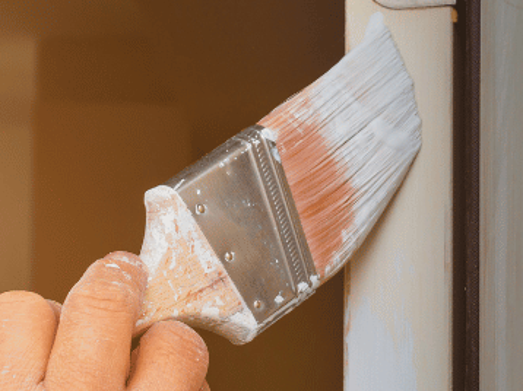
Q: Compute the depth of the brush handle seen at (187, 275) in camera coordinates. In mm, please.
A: Approximately 336 mm.
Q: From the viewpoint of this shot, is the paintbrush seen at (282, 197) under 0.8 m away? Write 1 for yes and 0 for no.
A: 1
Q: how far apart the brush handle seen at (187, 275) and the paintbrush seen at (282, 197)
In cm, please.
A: roughly 4.7 cm
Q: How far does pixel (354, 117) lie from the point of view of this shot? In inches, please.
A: 14.0 in or so.
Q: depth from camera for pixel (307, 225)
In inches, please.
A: It's roughly 13.7 in from the lens.
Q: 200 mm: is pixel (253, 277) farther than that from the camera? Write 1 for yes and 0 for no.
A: 1
